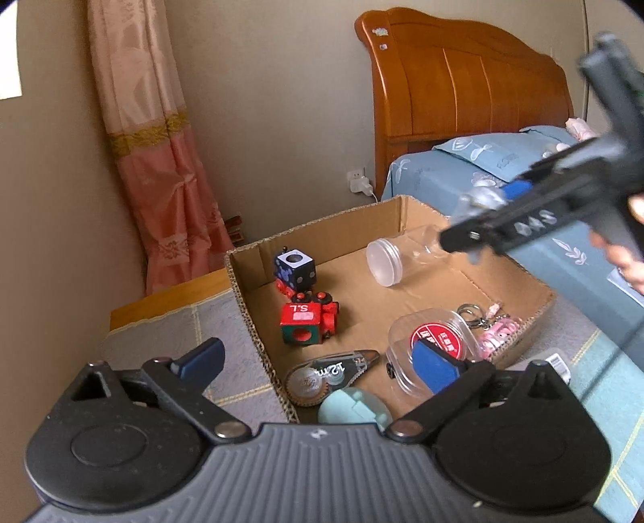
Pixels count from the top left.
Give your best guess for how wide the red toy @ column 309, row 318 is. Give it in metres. 0.050 m
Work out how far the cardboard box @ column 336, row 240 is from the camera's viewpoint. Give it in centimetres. 37.8 cm
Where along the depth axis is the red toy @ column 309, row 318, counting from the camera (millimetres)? 265 mm
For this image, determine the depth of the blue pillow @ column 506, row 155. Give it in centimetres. 85.9 cm
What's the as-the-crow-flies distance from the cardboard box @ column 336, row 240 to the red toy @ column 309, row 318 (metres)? 0.142 m
